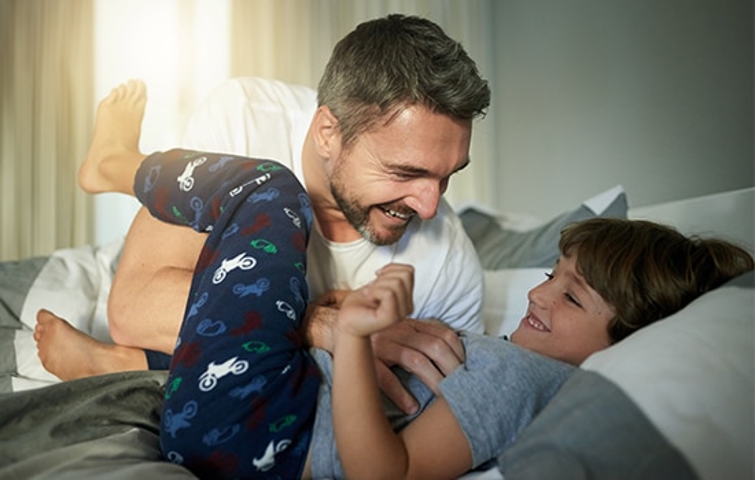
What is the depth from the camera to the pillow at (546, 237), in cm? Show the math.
Opposite edges: (466, 233), (628, 210)
Actual span across the view: about 27.0 cm
Apparent span = sqrt((628 - 466)^2 + (233 - 210)^2) = 164 px
Focal length: about 730 px
Depth = focal length * actual span / apparent span = 730 * 27.0 / 164 = 120.2 cm
